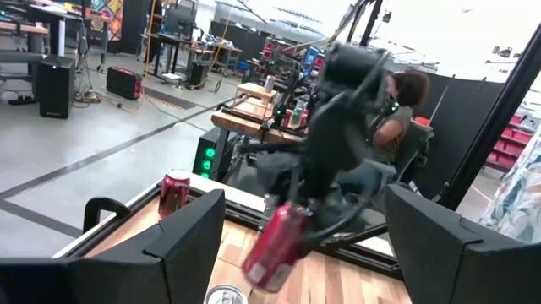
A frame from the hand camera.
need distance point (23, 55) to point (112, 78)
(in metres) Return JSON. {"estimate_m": 1.26}
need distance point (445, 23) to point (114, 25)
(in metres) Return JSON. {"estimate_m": 5.77}
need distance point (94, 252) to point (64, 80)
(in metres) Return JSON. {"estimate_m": 3.22}
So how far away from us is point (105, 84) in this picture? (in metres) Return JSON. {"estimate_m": 4.57}
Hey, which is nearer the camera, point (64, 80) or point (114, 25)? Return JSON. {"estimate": "point (64, 80)"}
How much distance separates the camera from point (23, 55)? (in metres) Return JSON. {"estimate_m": 2.98}
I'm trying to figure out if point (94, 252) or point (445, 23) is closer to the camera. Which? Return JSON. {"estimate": "point (94, 252)"}
